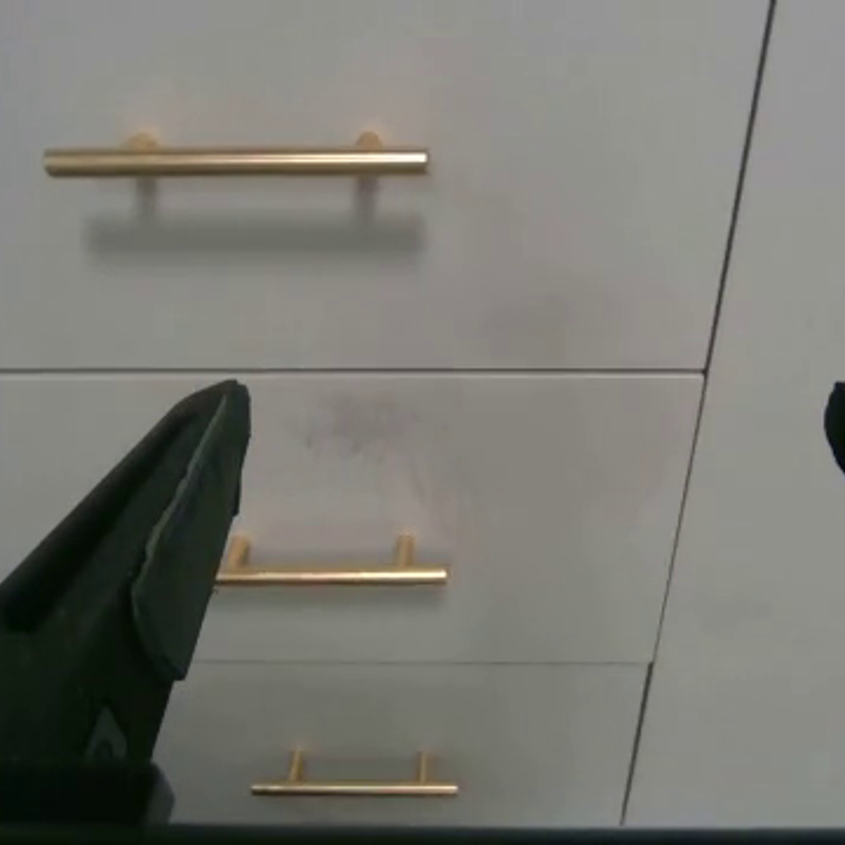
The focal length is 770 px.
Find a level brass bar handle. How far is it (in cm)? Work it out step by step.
Pixel: (240, 163)
Edge pixels: (45, 154), (428, 154)
Apparent size = 428 - 45 = 383 px
Physical size: about 14.3 cm
Depth = focal length * physical size / apparent size = 770 * 14.3 / 383 = 28.7 cm
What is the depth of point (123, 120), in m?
0.30
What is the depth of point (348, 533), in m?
0.45
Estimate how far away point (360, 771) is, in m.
0.62
